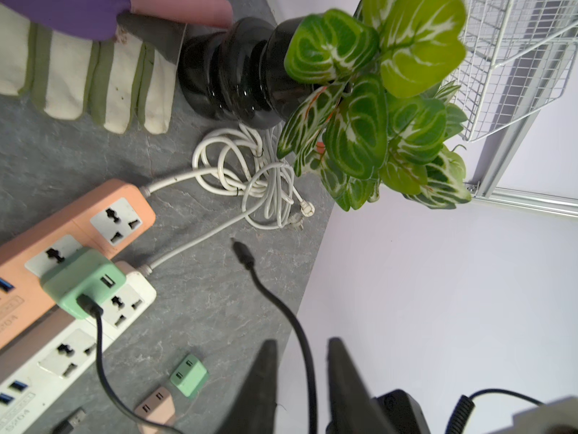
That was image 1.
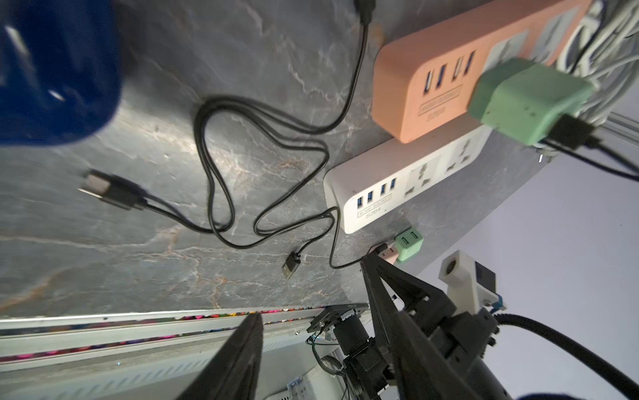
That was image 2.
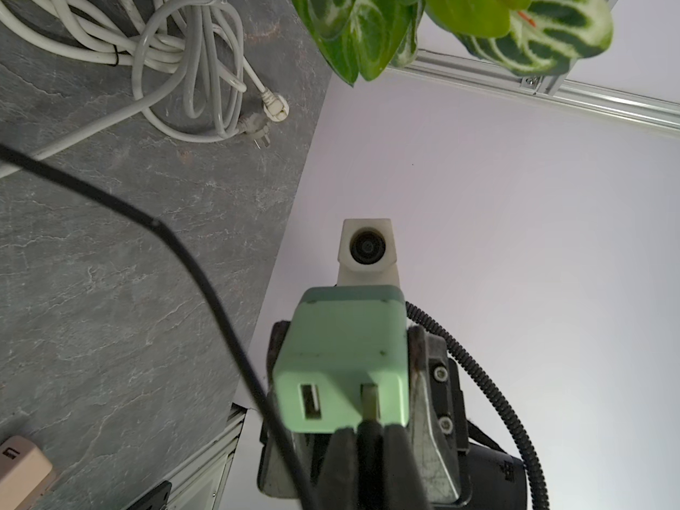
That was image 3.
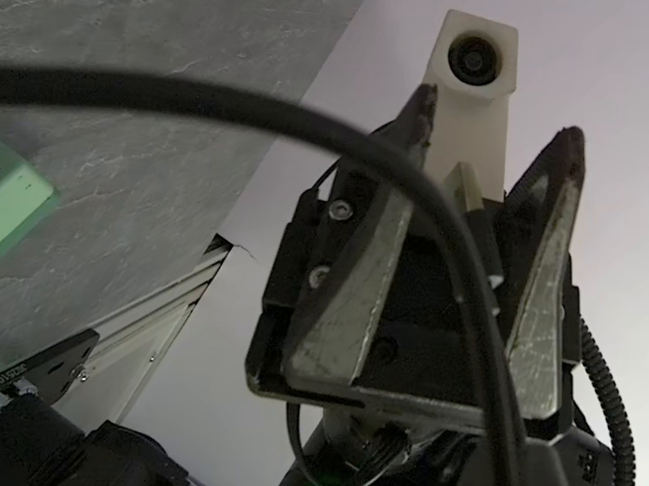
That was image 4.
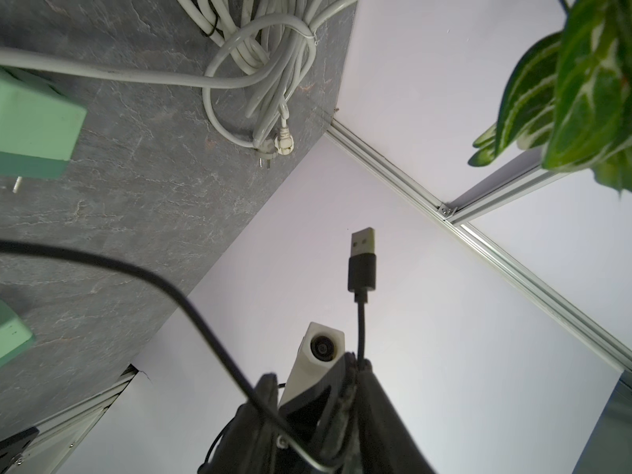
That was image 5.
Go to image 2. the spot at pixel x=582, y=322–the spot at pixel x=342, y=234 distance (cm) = 67.6
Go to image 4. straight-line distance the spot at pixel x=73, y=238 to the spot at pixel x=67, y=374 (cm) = 17.8
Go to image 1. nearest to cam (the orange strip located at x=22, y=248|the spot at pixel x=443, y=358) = orange strip located at x=22, y=248
